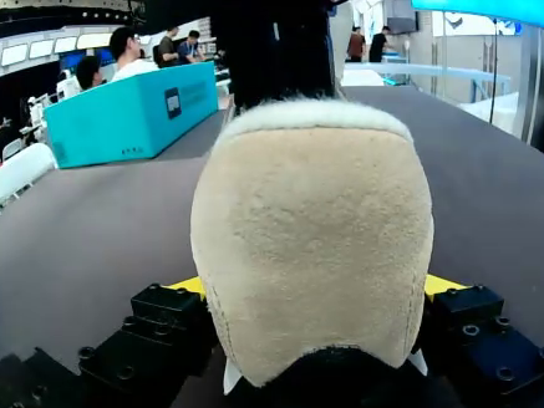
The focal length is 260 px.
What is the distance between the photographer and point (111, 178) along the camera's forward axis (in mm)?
355

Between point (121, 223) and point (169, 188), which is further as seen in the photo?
point (169, 188)

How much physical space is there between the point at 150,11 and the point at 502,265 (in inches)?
9.86

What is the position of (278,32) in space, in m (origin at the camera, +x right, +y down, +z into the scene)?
(0.000, -0.062, 0.082)

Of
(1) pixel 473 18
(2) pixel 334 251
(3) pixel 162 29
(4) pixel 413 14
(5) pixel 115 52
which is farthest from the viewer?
(4) pixel 413 14

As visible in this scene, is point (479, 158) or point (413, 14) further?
point (413, 14)

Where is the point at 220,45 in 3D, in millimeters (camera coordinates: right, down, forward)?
(-22, -58, 85)

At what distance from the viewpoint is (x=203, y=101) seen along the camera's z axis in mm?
595

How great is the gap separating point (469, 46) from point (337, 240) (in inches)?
171.19

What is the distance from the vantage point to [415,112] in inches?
19.03

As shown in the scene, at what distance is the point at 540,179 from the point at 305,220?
34.8 centimetres

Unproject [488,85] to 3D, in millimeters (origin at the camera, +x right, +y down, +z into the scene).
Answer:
(2176, -1178, 1798)

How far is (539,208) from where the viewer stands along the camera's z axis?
0.159 metres

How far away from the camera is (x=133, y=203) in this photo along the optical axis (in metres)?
0.279

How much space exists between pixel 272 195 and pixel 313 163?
1.1cm

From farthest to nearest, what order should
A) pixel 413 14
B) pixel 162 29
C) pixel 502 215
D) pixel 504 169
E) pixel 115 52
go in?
pixel 413 14
pixel 115 52
pixel 504 169
pixel 502 215
pixel 162 29

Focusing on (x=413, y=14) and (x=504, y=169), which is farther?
(x=413, y=14)

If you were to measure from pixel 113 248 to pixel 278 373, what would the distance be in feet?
0.690

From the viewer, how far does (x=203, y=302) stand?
88 millimetres

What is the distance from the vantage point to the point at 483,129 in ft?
1.181

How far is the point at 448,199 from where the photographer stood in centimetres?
20.6

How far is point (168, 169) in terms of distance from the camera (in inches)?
13.94

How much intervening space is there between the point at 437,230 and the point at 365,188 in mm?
167
